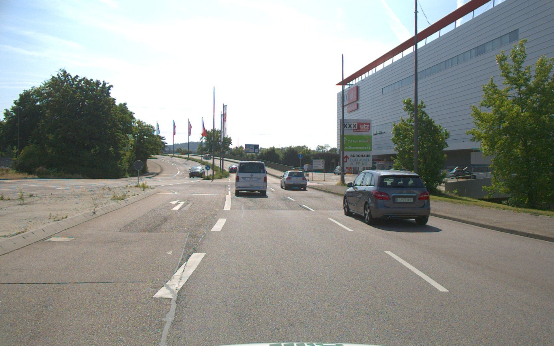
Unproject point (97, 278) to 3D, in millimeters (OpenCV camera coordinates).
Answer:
(-2512, 1403, 6350)

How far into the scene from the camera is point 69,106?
6614 centimetres

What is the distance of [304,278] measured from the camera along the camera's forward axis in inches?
252

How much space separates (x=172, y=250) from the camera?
8.56 metres

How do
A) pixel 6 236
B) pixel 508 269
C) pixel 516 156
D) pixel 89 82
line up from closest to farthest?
pixel 508 269, pixel 6 236, pixel 516 156, pixel 89 82

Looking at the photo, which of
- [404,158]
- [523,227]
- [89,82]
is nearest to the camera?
[523,227]

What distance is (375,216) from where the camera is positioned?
12.8 metres

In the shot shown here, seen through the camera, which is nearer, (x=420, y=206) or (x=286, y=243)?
(x=286, y=243)

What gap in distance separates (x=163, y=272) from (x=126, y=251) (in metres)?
1.75

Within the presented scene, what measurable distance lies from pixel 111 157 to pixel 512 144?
2271 inches

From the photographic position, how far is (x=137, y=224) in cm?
1206

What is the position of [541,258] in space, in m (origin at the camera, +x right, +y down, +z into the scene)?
(4.59, 1.48, 8.21)

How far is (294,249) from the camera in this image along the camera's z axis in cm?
879

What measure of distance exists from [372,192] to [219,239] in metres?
4.69

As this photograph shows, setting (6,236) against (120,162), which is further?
(120,162)

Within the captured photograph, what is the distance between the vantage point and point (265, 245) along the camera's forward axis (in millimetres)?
9112

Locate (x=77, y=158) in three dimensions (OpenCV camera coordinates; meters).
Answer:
(-28.36, -1.54, 64.84)

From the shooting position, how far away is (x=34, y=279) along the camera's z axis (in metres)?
6.22

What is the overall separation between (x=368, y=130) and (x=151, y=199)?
89.5ft

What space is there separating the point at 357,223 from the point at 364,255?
5.13 metres

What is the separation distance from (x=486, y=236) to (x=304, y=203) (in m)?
10.2

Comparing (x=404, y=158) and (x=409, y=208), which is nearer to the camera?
(x=409, y=208)

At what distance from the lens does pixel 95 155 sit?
6562 cm
